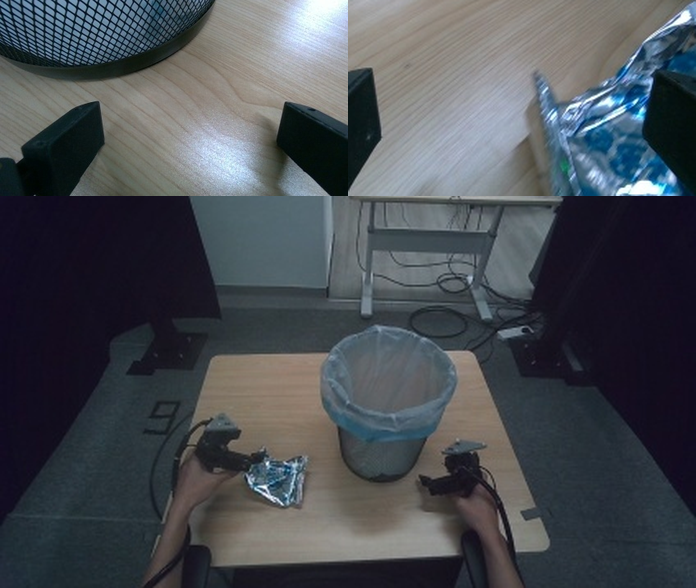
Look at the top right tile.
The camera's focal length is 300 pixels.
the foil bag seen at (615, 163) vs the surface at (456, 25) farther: The surface at (456, 25).
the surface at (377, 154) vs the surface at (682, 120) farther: The surface at (377, 154).
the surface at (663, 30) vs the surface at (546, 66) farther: The surface at (546, 66).
